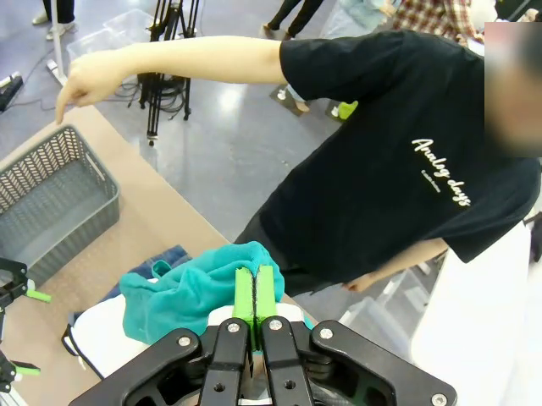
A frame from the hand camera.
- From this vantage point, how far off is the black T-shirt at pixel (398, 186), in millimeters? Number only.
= 469
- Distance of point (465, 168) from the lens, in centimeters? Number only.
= 38.9
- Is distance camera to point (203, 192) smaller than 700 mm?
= Nope.
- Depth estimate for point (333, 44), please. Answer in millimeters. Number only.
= 417
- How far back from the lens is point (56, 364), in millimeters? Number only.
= 449
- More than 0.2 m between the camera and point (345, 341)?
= Nope.
